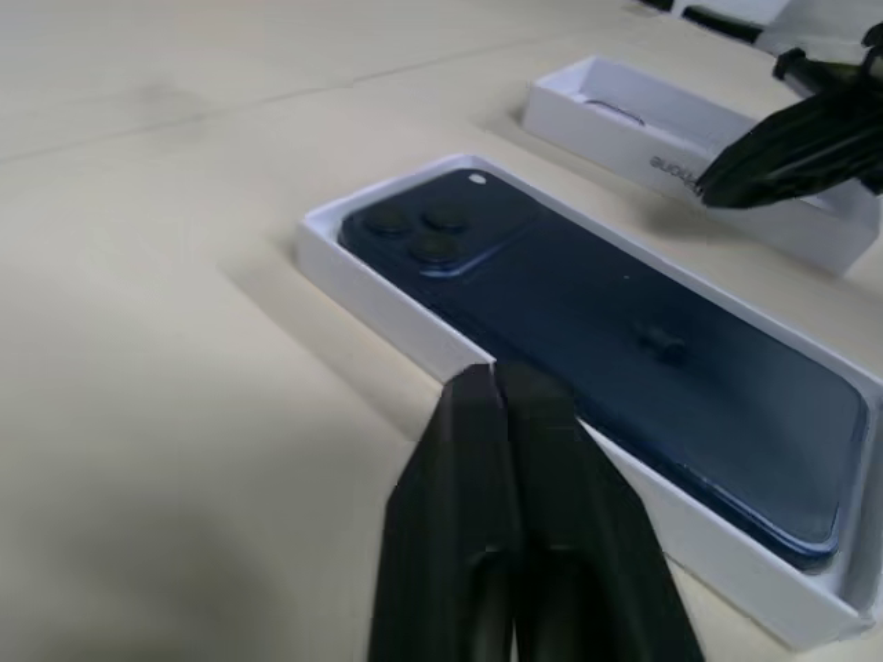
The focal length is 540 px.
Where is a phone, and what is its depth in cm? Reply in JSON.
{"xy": [629, 337], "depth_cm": 15.8}
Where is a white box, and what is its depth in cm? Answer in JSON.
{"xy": [651, 131], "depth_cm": 26.1}
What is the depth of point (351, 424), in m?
0.135
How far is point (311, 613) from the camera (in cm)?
10.3
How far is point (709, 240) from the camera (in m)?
0.242
